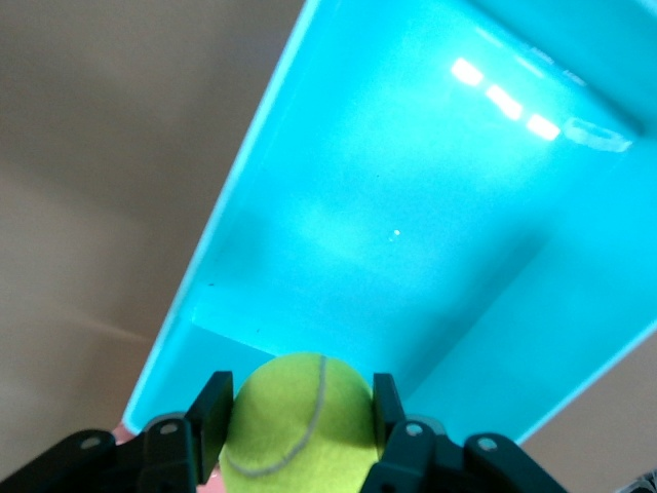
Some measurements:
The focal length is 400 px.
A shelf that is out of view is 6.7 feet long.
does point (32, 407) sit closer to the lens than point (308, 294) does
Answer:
no
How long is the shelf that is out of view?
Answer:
The shelf is 6.7 feet long.
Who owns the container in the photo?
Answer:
The photo can't tell us who owns the container.
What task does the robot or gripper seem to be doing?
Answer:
Moving a ball into or out of a bin
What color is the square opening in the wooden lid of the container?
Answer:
There's no wooden lid; the container is open.
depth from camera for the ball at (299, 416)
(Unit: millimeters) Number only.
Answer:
132
